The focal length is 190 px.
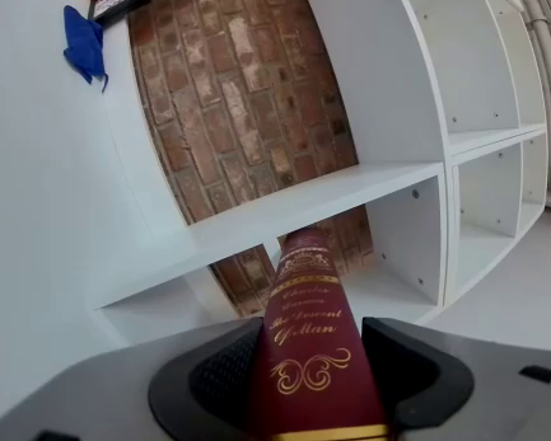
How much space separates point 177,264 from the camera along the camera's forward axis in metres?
0.184

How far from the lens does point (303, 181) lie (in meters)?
0.481

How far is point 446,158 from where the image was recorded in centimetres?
18.3

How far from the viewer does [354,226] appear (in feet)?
1.749

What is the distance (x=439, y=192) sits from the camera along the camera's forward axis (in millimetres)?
197

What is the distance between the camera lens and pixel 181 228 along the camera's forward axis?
1.287ft

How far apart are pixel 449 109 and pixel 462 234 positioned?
0.359m

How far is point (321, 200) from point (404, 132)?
18.8 cm

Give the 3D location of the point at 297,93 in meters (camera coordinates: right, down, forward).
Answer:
(0.043, -0.317, 0.430)

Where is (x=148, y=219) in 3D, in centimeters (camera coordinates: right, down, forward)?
(-26.5, -0.4, 37.9)

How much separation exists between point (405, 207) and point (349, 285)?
0.237m

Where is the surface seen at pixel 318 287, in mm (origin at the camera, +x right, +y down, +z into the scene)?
(21, 35, 93)

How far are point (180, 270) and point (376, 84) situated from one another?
38.5 cm

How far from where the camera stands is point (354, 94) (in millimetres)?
327

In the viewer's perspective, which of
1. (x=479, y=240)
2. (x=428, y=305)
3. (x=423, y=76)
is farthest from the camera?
(x=479, y=240)

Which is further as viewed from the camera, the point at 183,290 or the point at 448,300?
the point at 183,290

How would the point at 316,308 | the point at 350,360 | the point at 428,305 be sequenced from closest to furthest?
1. the point at 350,360
2. the point at 316,308
3. the point at 428,305

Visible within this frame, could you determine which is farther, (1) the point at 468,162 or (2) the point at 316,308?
(1) the point at 468,162

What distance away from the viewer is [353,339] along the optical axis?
0.219 feet

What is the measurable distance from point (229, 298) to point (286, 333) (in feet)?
1.691

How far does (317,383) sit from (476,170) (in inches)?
24.71

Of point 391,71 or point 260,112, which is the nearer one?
point 391,71

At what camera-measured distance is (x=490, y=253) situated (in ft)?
0.894
